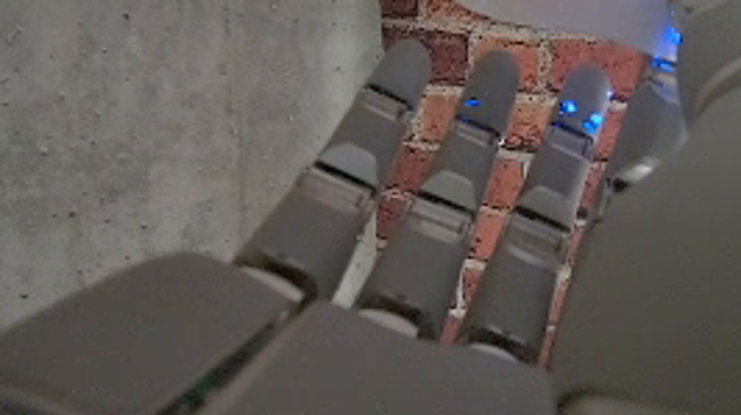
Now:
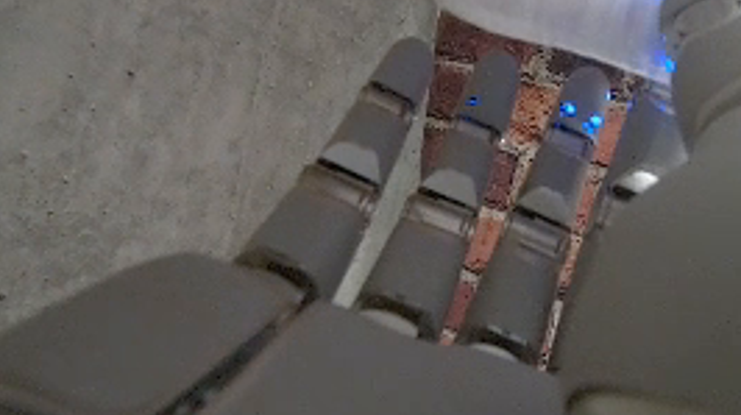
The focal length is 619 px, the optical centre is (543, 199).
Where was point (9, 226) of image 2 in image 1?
[65, 155]
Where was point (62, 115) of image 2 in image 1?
[82, 58]
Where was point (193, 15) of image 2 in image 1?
out of view
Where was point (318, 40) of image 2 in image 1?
out of view
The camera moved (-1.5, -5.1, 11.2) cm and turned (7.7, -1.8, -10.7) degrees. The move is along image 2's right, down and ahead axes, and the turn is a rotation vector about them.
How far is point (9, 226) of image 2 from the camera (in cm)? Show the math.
Match in image 1: (65, 155)
Lens distortion: small
Corrected for the turn = (65, 155) rotated by (-7.7, 1.8, 10.7) degrees = (108, 154)
Parallax in x = 108 - 9 = 99 px
Pixels from centre = 108 - 543 = -435 px
Depth = (focal length · move right - pixels from centre · move ahead) / parallax = (619 · (-1.5) - (-435) · 11.2) / 99 = (-928.5 - (-4872)) / 99 = 3943.5 / 99 = 39.8 cm
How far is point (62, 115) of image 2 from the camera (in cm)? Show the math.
Match in image 1: (82, 58)
Lens distortion: small, but non-square pixels can throw off triangulation
Depth ≈ 42.0 cm
